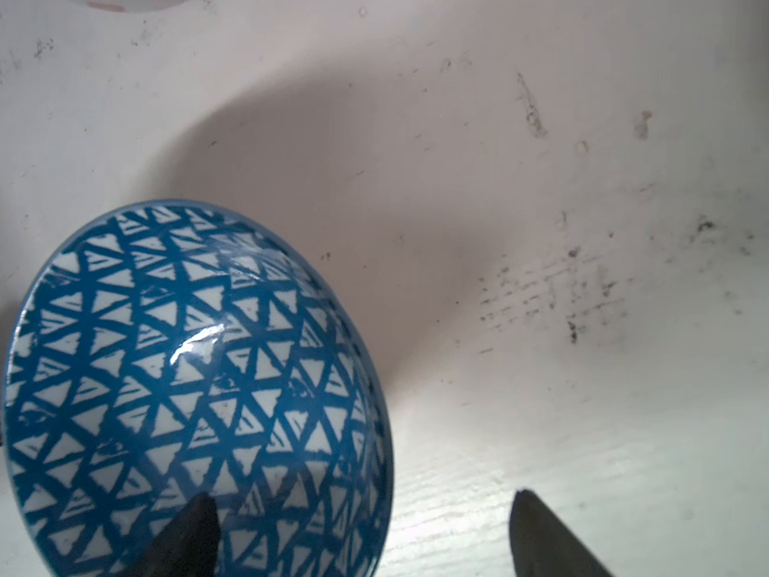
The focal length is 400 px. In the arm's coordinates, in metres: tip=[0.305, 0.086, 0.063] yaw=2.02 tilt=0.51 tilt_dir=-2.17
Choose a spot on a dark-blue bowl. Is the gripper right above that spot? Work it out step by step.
Dark-blue bowl: pixel (195, 366)
Spot straight below the gripper: (361, 509)
Gap right in the picture ≈ -0.073 m
Gap up in the picture ≈ 0.022 m
Picture right, in the arm's axes = (cos(yaw), sin(yaw)) = (cos(2.02), sin(2.02)) = (-0.434, 0.901)
Picture up, in the arm's axes = (-sin(yaw), cos(yaw)) = (-0.901, -0.434)
Move = gap right × picture right + gap up × picture up = -0.073 × (-0.434, 0.901) + 0.022 × (-0.901, -0.434) = (0.012, -0.075) m
New position = tip + move = (0.305, 0.086) + (0.012, -0.075) = (0.317, 0.011) m
Length of the move = √(0.012² + (-0.075)²) = 0.076 m
Lined up (within 0.02 m)? 0.076 ≥ 0.02, so no
